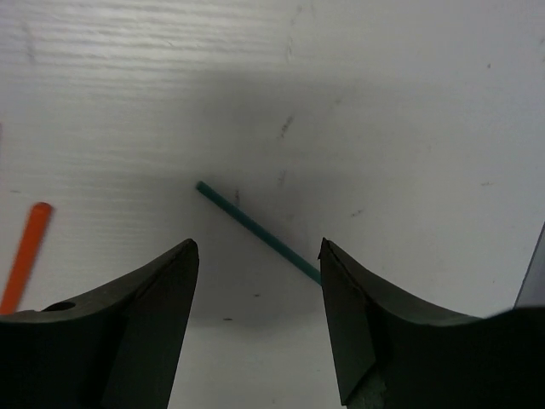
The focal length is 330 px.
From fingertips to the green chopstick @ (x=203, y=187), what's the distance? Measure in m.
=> 0.039
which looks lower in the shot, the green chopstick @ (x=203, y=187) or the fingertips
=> the fingertips
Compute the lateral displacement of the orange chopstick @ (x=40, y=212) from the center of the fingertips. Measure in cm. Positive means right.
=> -9.8
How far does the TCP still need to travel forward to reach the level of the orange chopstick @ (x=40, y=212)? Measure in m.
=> 0.010
